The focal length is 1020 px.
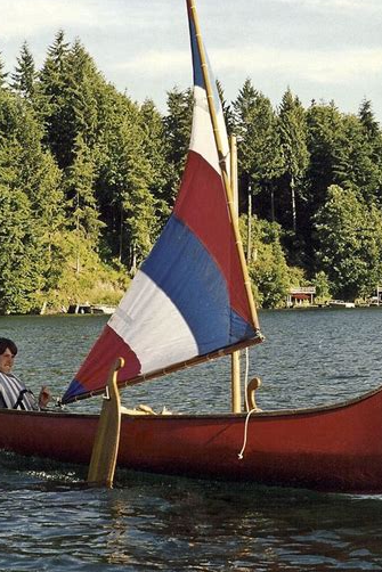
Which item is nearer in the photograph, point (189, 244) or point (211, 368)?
point (189, 244)

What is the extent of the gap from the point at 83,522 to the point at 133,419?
232 centimetres

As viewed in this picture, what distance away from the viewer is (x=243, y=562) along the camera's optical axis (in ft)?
37.0

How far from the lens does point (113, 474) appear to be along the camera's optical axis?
15196 mm

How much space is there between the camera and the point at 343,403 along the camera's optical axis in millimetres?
13028

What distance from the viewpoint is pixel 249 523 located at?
13016mm

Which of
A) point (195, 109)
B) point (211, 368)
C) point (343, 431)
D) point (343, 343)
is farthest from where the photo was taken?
point (343, 343)

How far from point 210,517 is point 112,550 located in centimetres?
196

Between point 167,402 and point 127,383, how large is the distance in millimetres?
11107

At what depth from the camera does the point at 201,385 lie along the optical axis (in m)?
31.7

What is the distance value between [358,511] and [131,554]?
3.44 meters

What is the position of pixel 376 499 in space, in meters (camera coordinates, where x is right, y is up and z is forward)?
(2.59, -2.97, 14.32)

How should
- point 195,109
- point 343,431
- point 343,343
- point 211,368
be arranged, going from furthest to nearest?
point 343,343, point 211,368, point 195,109, point 343,431

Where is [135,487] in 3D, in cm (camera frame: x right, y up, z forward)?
(-82, -296, 1514)

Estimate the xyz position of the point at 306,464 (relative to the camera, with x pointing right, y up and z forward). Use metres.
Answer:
(1.53, -2.36, 13.61)

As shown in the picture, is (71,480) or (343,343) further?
(343,343)

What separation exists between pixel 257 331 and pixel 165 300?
5.97 ft

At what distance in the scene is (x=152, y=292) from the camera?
16153mm

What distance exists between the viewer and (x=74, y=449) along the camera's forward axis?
16.2 metres

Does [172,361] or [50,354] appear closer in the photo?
[172,361]

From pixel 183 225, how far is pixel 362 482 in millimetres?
4960

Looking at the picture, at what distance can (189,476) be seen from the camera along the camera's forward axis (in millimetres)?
14919

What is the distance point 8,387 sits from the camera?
17594mm
